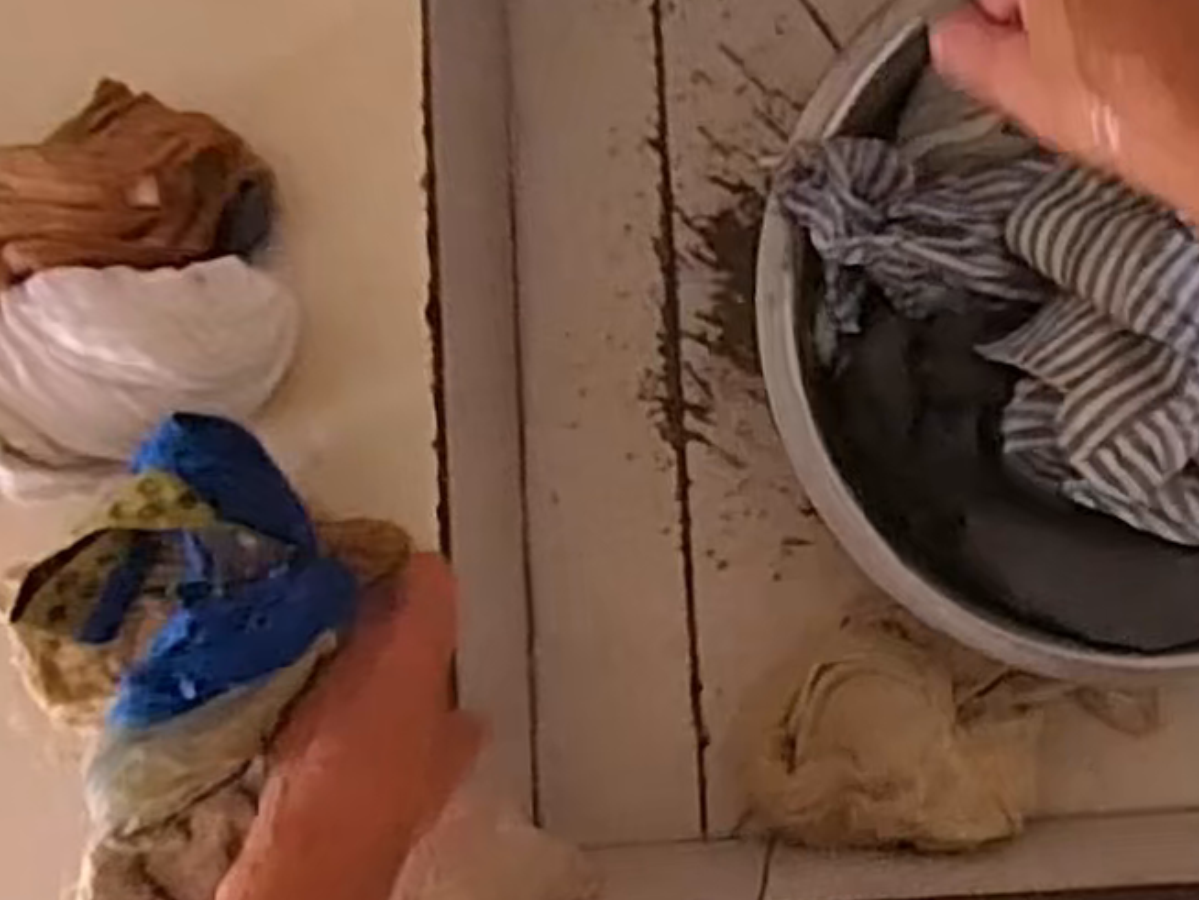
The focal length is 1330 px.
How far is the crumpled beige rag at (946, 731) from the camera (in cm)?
64.9
